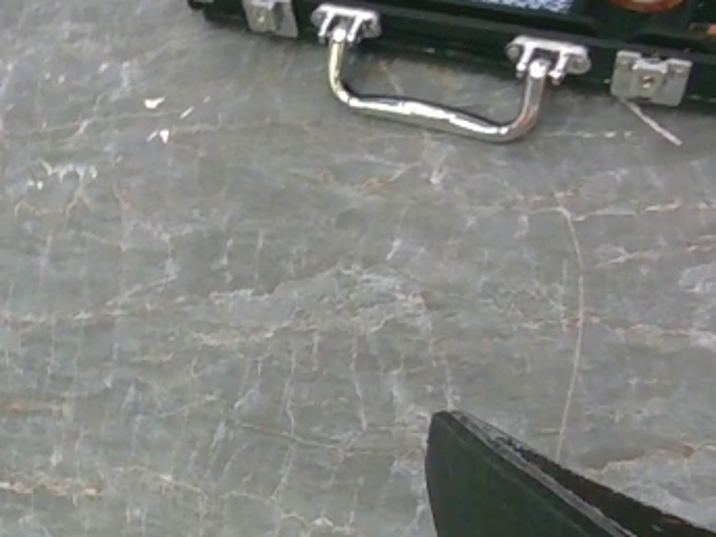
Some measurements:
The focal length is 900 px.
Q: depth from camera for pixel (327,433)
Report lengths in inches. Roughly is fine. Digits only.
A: 15
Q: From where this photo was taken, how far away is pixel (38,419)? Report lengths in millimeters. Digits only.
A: 392
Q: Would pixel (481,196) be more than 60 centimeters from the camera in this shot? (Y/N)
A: N
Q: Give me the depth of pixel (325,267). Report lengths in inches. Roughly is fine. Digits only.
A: 16
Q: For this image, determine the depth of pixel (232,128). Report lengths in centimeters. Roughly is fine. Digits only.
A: 46
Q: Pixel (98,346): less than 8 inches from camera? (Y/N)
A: N
